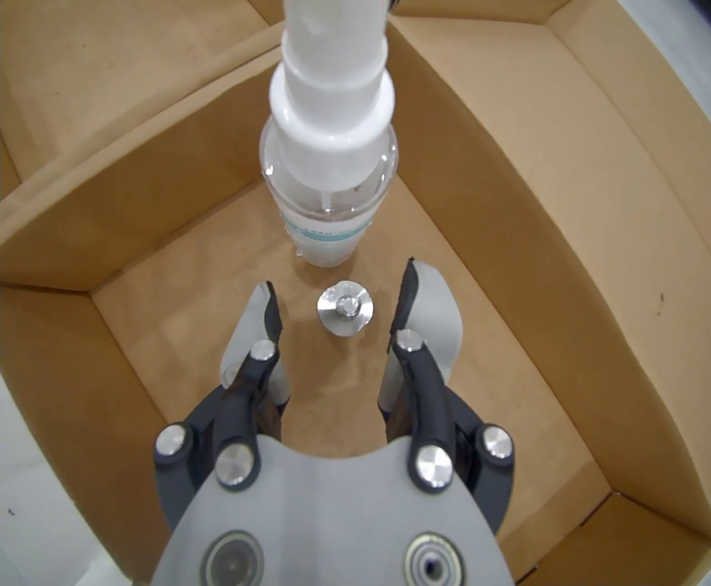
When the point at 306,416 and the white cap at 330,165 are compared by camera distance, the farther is the point at 306,416.
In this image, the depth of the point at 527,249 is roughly 12 cm.
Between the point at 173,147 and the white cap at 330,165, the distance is 9 cm.
